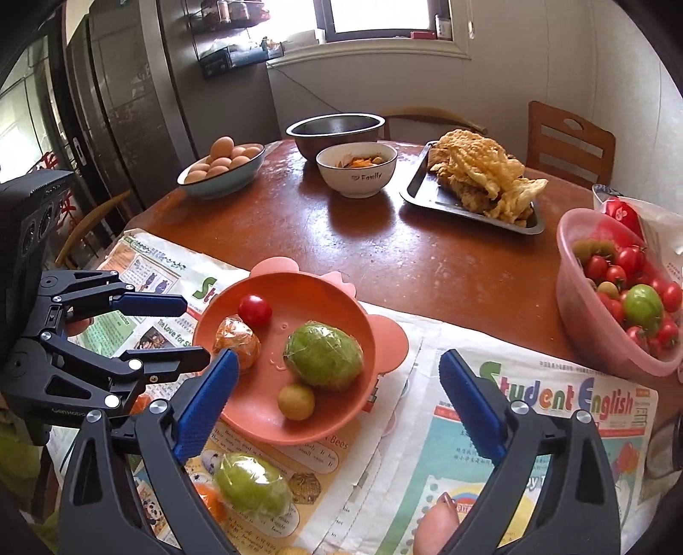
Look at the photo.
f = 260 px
The green fruit at x=319, y=353 is approximately 51 millimetres in width.
Checking the green fruit at x=319, y=353 against the cherry tomato at x=255, y=311, the farther from the camera turns out to be the cherry tomato.
The camera depth at the orange plate is 230 millimetres.
